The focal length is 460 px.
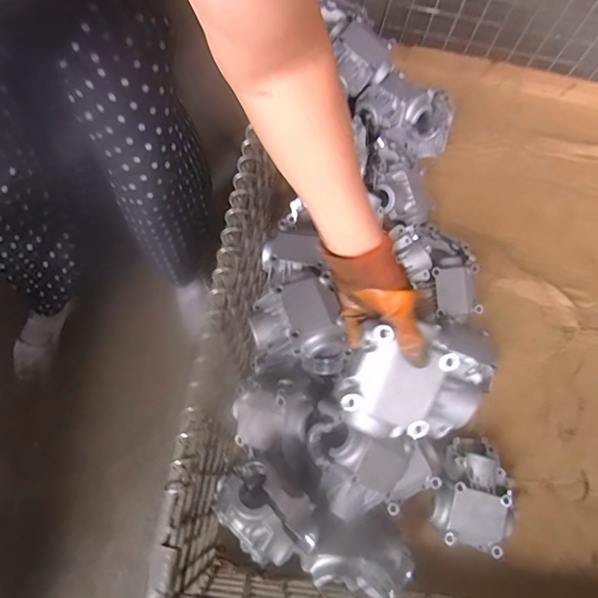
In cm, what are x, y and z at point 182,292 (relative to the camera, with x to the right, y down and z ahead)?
(-26.5, -1.4, 104.6)

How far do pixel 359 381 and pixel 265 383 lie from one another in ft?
0.78

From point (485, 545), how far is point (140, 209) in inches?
30.09

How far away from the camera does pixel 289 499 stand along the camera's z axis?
57.9 cm

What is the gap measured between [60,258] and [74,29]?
1.620 ft

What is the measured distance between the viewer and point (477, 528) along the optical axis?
2.451 feet

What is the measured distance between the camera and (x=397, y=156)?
100.2cm

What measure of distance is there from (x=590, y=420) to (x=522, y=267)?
0.33m

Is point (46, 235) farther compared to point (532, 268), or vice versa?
point (532, 268)

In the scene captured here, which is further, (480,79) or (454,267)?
(480,79)

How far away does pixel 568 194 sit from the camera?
3.554 feet

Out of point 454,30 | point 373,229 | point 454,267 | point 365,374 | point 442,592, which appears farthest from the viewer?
point 454,30

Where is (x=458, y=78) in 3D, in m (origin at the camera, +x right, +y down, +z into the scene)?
(0.389, -0.538, 1.128)

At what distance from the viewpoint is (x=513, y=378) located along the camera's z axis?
36.07 inches

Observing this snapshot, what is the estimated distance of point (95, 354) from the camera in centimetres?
102.6

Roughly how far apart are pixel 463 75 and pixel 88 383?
3.713 ft

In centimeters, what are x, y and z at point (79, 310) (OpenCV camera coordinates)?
(-48.9, 2.6, 102.7)

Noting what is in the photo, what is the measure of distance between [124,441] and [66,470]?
123 mm

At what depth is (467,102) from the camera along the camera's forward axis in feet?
3.73

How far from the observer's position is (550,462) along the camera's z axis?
864mm

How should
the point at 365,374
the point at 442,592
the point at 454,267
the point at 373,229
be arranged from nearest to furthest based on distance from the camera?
the point at 373,229 < the point at 365,374 < the point at 442,592 < the point at 454,267

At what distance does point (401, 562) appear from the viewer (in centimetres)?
69.8

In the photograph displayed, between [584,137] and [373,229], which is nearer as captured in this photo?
[373,229]
